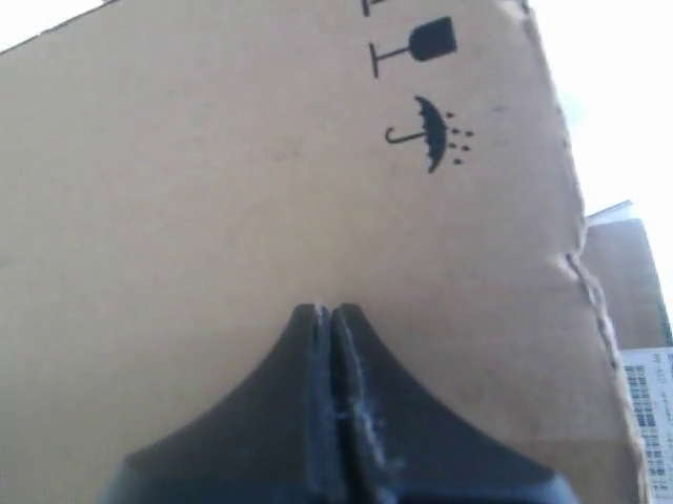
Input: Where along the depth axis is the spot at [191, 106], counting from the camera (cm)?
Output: 17.0 cm
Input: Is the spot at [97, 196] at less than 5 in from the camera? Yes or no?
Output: no
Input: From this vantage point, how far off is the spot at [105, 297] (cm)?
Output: 17.4 cm
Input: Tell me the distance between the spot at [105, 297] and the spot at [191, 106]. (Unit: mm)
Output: 70 mm
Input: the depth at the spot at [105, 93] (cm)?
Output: 18.4 cm
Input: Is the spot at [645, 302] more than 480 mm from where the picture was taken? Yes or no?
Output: no
